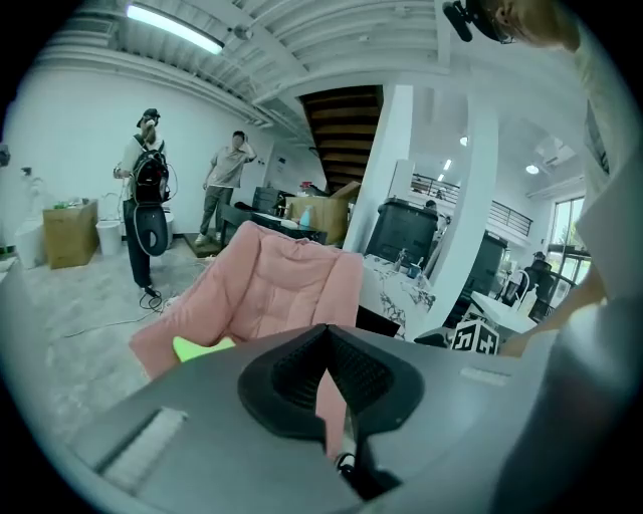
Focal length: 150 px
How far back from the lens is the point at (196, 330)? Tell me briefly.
385 mm or so.
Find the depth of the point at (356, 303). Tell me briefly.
Looks like 554 mm.
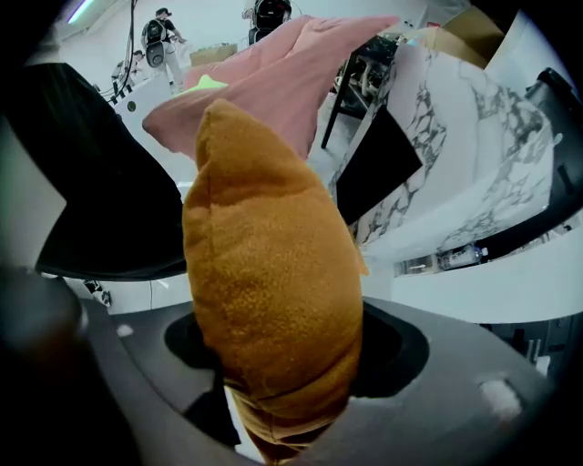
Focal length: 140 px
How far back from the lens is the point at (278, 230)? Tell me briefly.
71 mm or so.
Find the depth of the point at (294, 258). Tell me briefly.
Looks like 69 mm.
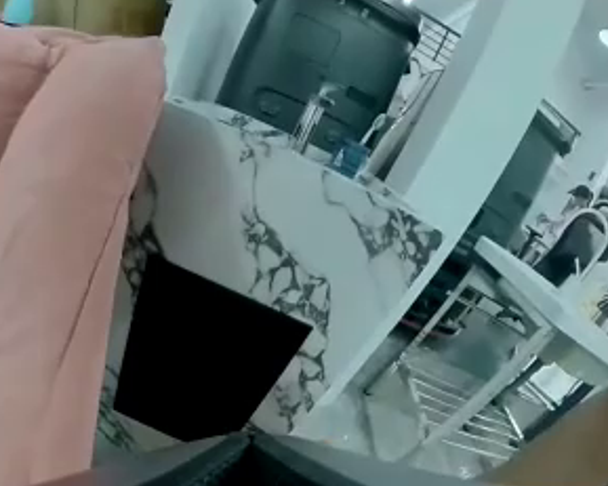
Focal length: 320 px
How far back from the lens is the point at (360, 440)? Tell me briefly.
1054 mm or so.
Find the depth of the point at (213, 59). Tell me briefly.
Looks like 1143 mm.
